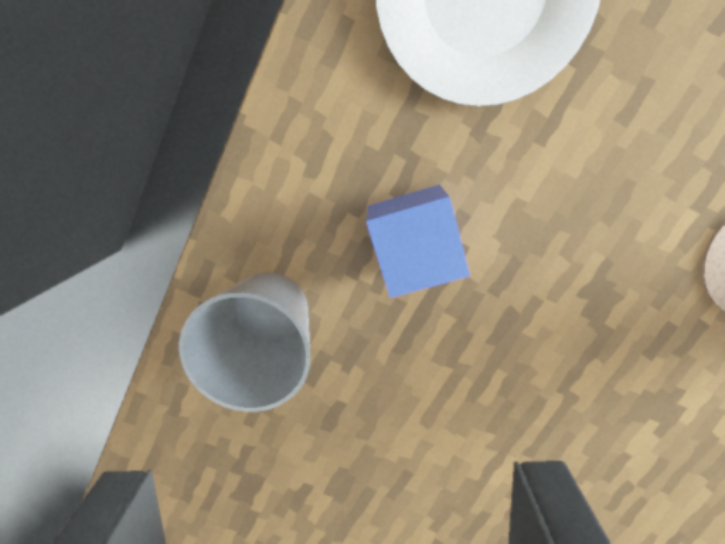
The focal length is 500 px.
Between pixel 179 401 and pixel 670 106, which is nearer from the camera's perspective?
pixel 670 106

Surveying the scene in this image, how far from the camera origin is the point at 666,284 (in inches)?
15.96

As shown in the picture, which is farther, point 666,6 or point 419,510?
point 419,510

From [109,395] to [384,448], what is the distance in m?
1.25

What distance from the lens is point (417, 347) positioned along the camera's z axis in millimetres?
431

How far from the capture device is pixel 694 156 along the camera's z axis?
37.4 cm

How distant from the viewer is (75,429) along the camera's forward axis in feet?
4.88

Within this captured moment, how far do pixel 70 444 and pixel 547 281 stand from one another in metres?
1.59

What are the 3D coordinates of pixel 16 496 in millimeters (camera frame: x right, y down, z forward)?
(-1096, 711, 1572)

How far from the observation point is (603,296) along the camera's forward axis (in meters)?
0.41

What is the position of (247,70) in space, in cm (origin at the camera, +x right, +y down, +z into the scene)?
(-26.9, -47.0, 115.7)

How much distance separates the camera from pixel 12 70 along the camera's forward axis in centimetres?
63.8

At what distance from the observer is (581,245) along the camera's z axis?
0.40m

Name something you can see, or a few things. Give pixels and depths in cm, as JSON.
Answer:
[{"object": "block", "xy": [417, 241], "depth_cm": 34.1}, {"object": "cup", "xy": [249, 343], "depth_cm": 41.8}]

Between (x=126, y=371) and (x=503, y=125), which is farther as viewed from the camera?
(x=126, y=371)

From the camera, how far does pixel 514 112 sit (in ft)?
1.21

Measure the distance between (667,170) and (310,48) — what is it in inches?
11.14

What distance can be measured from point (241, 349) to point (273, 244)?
3.54 inches
